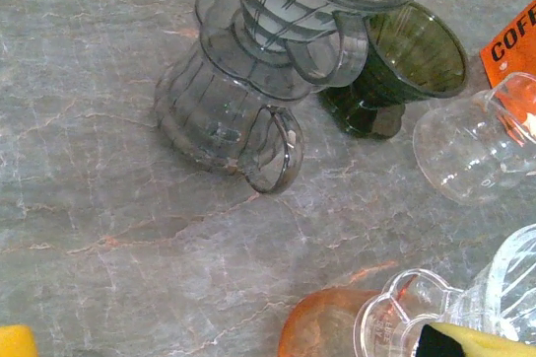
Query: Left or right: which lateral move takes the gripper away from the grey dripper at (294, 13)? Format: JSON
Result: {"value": "left"}
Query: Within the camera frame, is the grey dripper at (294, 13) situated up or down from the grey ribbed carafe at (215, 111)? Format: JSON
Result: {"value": "up"}
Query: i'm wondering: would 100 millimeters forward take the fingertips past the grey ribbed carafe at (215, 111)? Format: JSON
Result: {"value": false}
